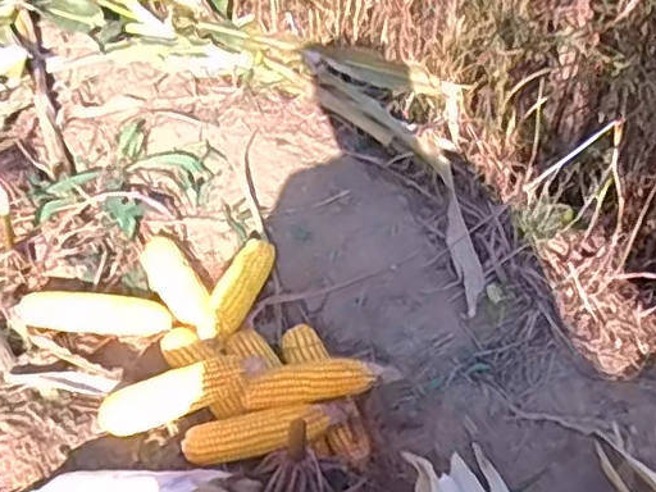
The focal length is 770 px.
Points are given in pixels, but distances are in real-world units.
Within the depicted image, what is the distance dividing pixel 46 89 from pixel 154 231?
0.478 m

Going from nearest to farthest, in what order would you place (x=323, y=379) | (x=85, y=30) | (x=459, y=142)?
(x=323, y=379)
(x=459, y=142)
(x=85, y=30)

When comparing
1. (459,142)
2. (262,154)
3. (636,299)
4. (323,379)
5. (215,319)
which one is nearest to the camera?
(323,379)

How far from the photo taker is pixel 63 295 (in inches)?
42.92

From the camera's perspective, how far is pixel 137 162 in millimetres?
1331

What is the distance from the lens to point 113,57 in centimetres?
158.3

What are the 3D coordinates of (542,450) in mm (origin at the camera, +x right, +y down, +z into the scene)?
(254, 242, 908)

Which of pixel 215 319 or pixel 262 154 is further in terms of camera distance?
pixel 262 154

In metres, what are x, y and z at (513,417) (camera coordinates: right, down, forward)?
(0.226, 0.209, 0.937)

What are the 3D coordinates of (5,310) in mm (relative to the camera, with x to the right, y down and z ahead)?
(-456, 92, 1116)

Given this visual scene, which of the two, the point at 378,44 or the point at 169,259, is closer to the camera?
the point at 169,259

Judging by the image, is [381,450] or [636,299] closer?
[381,450]

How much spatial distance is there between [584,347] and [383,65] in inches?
26.05

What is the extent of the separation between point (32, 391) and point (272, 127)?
64.6 cm

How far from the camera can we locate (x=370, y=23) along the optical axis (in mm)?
1723

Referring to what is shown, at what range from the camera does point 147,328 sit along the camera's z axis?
1.096 m

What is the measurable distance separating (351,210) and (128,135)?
0.431 meters

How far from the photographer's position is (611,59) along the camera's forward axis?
5.163ft

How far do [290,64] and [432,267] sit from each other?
1.934 ft

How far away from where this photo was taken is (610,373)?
0.983 meters

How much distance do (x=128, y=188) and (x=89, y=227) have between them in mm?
89

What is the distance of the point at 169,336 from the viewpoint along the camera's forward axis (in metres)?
1.061

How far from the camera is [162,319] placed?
3.598 feet
